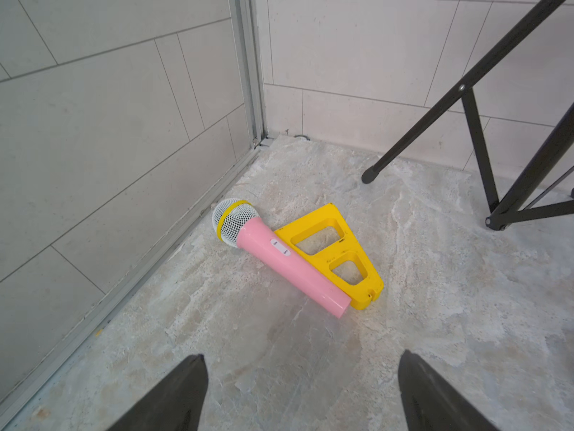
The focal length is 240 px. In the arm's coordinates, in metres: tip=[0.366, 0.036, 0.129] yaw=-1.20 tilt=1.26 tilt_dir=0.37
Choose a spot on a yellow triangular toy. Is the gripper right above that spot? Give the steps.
Yellow triangular toy: at (327, 246)
Spot straight below the gripper: (302, 420)
Error right in the picture: about 0.029 m
Error up in the picture: about 0.155 m
Picture right, in the arm's axes = (cos(yaw), sin(yaw)) = (cos(-1.20), sin(-1.20)) = (0.362, -0.932)
Picture up, in the arm's axes = (-sin(yaw), cos(yaw)) = (0.932, 0.362)
Move = error right * picture right + error up * picture up = 0.029 * (0.362, -0.932) + 0.155 * (0.932, 0.362) = (0.155, 0.029) m
Target = tip + move = (0.366, 0.036) + (0.155, 0.029) = (0.521, 0.065) m
Length of the move = sqrt(0.155^2 + 0.029^2) = 0.158 m
Lined up (within 0.02 m)? 0.158 >= 0.02, so no
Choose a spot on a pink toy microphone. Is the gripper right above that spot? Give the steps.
Pink toy microphone: at (279, 257)
Spot straight below the gripper: (302, 420)
Error right in the picture: about -0.024 m
Error up in the picture: about 0.119 m
Picture right, in the arm's axes = (cos(yaw), sin(yaw)) = (cos(-1.20), sin(-1.20)) = (0.362, -0.932)
Picture up, in the arm's axes = (-sin(yaw), cos(yaw)) = (0.932, 0.362)
Move = error right * picture right + error up * picture up = -0.024 * (0.362, -0.932) + 0.119 * (0.932, 0.362) = (0.102, 0.065) m
Target = tip + move = (0.366, 0.036) + (0.102, 0.065) = (0.468, 0.101) m
Length of the move = sqrt(0.102^2 + 0.065^2) = 0.121 m
Lined up (within 0.02 m)? 0.121 >= 0.02, so no
